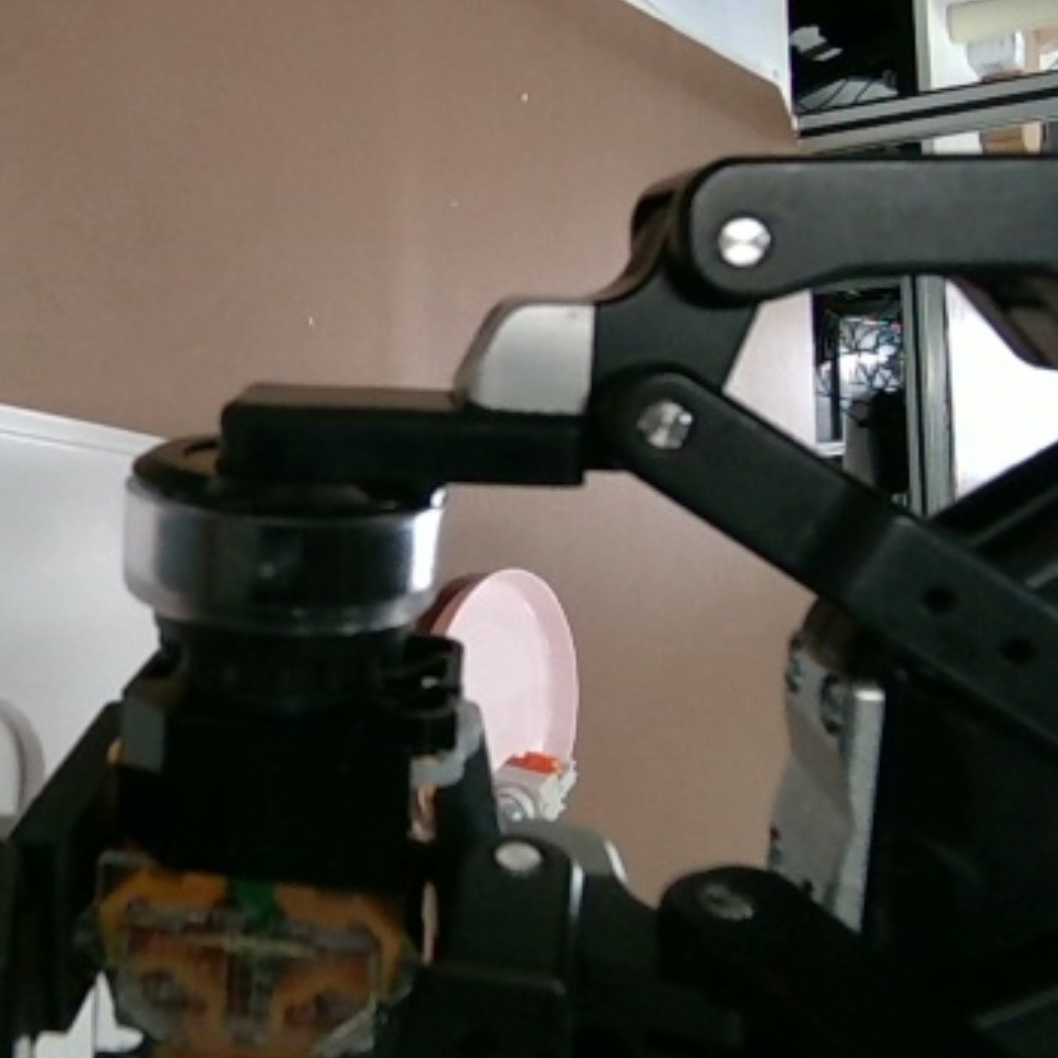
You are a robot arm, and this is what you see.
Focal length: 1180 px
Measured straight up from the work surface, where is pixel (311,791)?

roughly 34.1 centimetres

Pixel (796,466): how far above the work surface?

roughly 37.9 centimetres

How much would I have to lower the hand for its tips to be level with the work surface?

roughly 30.8 centimetres

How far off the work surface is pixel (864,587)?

roughly 38.5 centimetres

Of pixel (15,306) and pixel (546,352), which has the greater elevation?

pixel (546,352)

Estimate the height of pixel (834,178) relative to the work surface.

roughly 38.2 centimetres

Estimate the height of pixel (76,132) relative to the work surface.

roughly 0.0 centimetres

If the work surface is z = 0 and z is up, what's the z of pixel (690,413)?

roughly 36.9 centimetres

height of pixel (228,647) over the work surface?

roughly 33.4 centimetres

